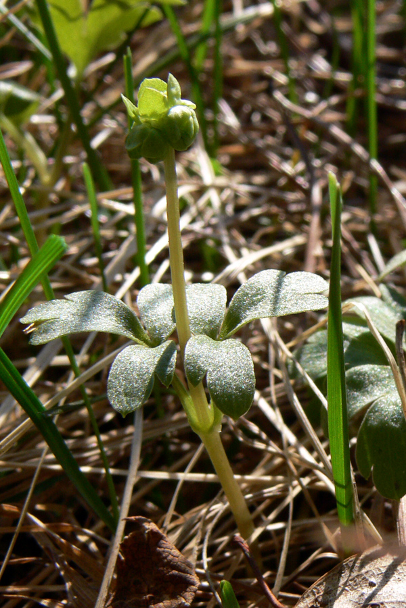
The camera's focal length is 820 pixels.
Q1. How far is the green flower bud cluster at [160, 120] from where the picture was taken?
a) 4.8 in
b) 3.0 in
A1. a

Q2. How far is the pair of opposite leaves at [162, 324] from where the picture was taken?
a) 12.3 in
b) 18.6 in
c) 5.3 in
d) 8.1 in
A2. c

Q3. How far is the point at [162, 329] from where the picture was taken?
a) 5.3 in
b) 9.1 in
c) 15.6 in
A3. a

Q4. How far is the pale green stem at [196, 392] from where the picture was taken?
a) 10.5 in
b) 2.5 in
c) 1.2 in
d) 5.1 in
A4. d

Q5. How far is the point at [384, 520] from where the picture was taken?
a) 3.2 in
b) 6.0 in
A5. b

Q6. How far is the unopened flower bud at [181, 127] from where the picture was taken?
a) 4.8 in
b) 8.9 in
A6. a

